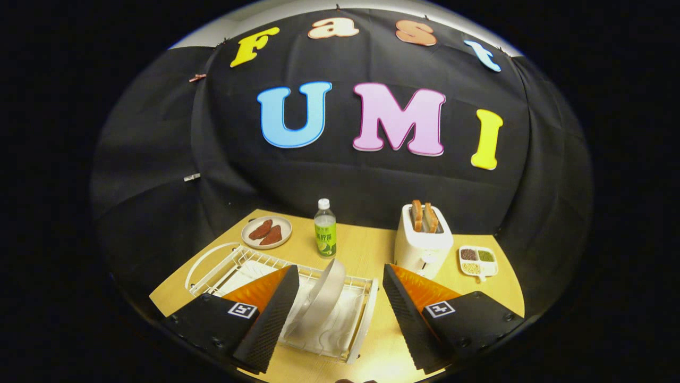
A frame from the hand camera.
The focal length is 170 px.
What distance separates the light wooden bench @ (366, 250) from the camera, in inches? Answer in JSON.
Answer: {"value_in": 21.4}
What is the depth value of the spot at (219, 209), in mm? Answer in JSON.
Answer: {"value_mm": 831}
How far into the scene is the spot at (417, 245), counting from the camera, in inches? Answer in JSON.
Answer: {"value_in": 13.6}
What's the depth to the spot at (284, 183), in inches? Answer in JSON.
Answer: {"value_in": 28.4}
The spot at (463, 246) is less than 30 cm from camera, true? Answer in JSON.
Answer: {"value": false}
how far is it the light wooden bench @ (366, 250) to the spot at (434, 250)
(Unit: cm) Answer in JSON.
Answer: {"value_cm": 25.3}
